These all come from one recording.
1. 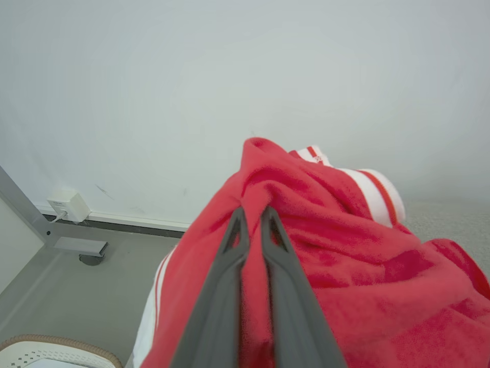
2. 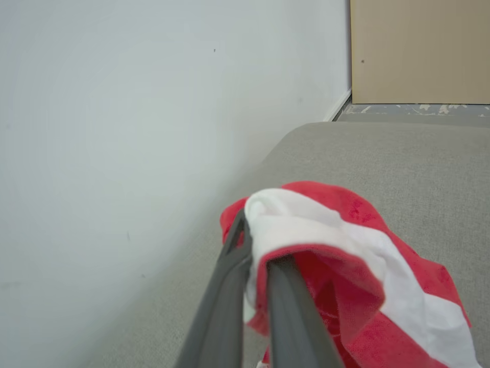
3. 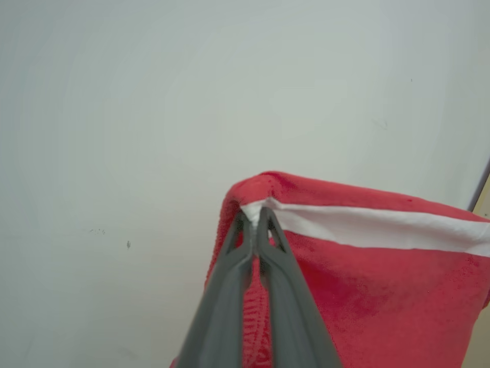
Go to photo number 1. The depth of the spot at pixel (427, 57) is 12.4 inches.
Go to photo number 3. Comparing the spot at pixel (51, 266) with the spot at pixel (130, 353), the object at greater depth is the spot at pixel (130, 353).
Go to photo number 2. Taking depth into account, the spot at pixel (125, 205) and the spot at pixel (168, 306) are 7.0 inches apart.
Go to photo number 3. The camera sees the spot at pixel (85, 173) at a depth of 8.4 inches.
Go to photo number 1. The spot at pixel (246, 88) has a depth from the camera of 16.1 inches.
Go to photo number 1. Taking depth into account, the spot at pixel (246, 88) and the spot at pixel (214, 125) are 3.9 inches apart.
